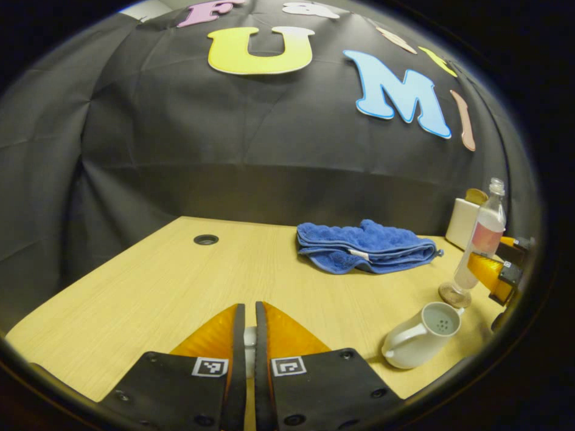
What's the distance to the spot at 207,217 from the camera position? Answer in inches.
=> 20.8 in
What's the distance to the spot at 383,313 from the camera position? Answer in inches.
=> 8.7 in
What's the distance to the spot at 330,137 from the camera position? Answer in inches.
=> 17.8 in
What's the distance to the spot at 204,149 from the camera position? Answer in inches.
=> 17.4 in
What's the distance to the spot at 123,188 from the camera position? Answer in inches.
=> 16.8 in
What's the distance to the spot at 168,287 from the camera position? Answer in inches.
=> 8.5 in
